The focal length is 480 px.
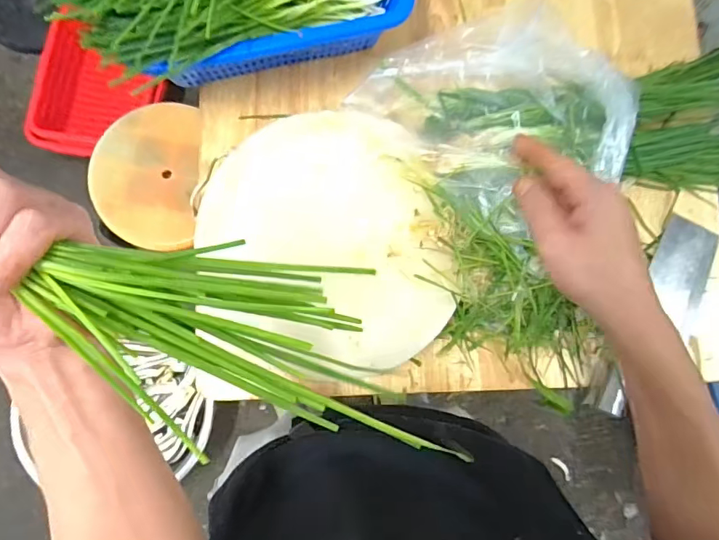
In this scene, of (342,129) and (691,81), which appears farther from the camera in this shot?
(691,81)

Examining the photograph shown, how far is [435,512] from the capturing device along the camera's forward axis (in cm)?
32.2

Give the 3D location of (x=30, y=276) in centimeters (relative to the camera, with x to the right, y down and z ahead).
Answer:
(-16.2, 0.3, 23.4)

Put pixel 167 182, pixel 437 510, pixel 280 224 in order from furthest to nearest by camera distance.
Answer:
pixel 167 182 → pixel 280 224 → pixel 437 510

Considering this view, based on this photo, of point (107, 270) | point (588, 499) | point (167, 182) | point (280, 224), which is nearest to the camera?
point (107, 270)

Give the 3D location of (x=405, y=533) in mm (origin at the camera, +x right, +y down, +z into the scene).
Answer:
(30, 169, 308)

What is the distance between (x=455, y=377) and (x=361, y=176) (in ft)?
1.008

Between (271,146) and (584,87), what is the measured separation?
423 mm

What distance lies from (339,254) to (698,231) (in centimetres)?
53.7

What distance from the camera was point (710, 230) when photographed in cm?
72.0

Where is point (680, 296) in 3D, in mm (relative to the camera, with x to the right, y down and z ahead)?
(473, 39, 710)

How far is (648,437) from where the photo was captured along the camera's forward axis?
329 millimetres

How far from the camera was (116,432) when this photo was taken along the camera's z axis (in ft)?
0.933

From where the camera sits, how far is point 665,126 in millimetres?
712

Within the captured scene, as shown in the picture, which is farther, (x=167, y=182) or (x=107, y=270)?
(x=167, y=182)

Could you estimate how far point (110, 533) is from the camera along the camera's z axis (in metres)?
0.276

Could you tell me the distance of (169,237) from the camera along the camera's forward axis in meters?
0.975

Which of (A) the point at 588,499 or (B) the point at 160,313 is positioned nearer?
(B) the point at 160,313

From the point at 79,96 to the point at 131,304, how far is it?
138.7cm

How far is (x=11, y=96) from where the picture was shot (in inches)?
56.13

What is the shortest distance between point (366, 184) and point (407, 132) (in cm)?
9.5

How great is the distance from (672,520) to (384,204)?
0.450 meters

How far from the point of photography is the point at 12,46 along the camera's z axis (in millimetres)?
1505
